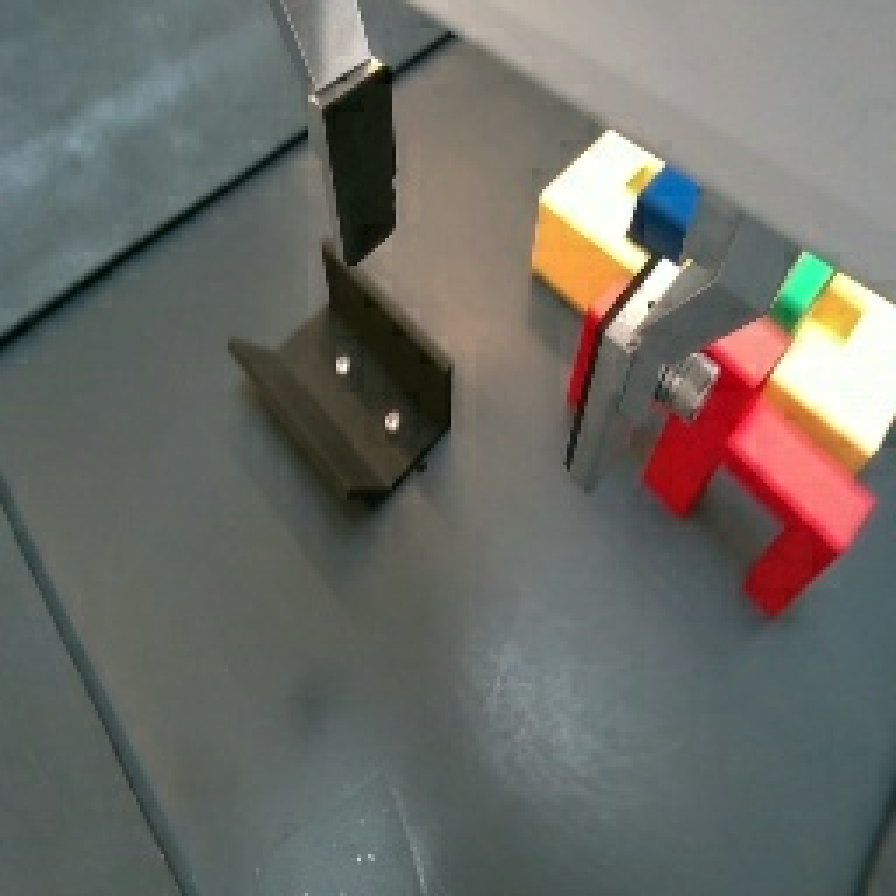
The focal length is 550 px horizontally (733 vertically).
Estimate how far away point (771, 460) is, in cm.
27.2
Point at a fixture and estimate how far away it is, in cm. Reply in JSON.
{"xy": [351, 386], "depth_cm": 37.3}
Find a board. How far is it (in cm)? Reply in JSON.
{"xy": [491, 603], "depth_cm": 31.2}
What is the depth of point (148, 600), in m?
0.315
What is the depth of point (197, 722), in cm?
28.7
